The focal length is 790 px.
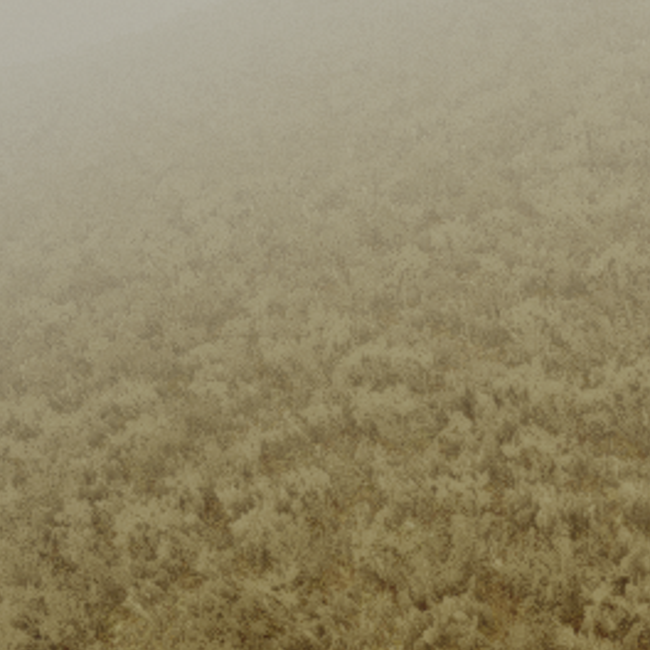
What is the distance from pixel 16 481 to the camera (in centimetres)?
877

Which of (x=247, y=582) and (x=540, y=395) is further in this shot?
(x=540, y=395)

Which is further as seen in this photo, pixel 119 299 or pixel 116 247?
pixel 116 247

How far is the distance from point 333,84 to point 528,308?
10411 mm

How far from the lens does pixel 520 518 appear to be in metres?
6.17

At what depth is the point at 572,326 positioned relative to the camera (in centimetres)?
794

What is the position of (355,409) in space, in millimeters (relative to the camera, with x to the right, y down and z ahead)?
(248, 811, 7568)

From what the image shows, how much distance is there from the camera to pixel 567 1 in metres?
17.4

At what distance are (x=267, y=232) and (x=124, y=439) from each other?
5177mm

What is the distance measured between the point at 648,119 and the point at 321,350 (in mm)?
6471

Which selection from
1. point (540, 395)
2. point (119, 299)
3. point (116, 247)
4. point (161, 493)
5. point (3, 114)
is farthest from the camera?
point (3, 114)

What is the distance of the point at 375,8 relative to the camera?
22.8 m

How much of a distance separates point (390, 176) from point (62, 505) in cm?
736

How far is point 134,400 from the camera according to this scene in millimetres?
9201

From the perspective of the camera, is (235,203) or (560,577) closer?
(560,577)

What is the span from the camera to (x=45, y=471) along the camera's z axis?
8.22 metres

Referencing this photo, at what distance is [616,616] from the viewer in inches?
208

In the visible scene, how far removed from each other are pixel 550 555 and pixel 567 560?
6.6 inches

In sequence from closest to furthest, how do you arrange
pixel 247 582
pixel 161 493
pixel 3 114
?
pixel 247 582, pixel 161 493, pixel 3 114

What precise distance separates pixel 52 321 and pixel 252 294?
3.09 meters

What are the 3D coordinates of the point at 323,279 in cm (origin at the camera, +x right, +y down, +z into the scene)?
(-8, -61, 1069)

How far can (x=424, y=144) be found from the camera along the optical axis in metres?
12.2

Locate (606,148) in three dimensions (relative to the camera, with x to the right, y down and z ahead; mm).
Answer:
(3573, -2280, 10835)
